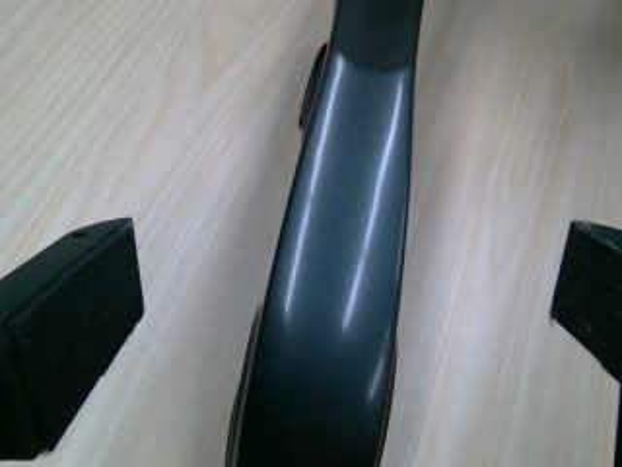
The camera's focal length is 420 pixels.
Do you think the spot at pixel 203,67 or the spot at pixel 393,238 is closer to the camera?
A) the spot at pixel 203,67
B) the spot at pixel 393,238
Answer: B)
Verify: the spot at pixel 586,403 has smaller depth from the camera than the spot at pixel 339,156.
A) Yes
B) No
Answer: B)
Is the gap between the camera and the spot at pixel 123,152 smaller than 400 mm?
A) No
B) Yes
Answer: B)
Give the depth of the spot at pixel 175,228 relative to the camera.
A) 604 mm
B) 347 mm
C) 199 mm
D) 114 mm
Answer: C)
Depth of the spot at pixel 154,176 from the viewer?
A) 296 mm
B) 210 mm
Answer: B)
